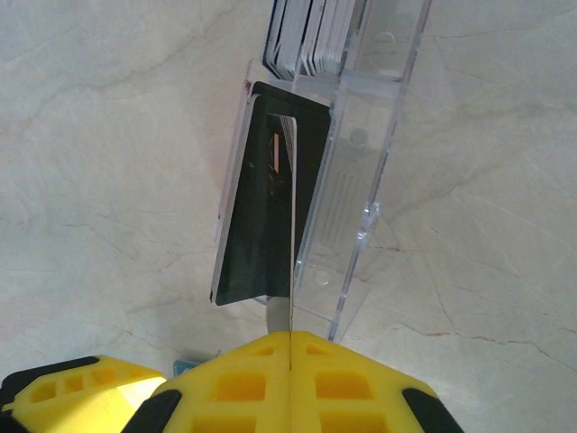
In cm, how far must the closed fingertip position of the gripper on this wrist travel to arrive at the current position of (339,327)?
14.4

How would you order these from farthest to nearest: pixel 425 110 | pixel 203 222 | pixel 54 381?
pixel 203 222, pixel 425 110, pixel 54 381

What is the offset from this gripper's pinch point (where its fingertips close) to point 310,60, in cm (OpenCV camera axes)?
(0.9, -9.8, 4.9)

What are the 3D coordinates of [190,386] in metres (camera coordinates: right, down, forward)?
(-0.017, 0.031, 0.065)

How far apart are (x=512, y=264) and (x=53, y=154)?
364mm

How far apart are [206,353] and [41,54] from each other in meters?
0.29

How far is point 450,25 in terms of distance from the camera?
0.602 ft

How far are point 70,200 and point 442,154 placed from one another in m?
0.30

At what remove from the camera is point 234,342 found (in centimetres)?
26.3

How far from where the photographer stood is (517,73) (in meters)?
0.17

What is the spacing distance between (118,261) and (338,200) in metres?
0.20

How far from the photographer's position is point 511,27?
173 mm

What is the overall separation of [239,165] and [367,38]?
0.405 feet

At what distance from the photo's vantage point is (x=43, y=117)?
1.042 ft

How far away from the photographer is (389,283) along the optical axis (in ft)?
0.70

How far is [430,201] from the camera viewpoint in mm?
198

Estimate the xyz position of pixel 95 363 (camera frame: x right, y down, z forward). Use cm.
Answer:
(-9.5, 7.3, 17.7)

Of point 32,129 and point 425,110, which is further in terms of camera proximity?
point 32,129

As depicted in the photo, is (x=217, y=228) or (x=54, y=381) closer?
(x=54, y=381)

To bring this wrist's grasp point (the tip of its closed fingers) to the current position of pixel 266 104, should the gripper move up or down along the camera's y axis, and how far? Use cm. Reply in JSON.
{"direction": "up", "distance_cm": 7.7}

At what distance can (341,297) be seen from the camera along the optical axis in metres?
0.23

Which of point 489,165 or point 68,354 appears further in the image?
point 68,354

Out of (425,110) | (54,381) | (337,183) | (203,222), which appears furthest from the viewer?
(203,222)

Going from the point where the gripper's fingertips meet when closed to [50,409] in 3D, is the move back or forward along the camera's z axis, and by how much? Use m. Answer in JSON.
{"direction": "forward", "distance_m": 0.060}

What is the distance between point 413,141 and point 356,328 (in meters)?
0.12

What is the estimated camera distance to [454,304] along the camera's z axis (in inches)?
7.84

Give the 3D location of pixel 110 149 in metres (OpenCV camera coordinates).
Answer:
(-0.143, -0.056, 0.289)
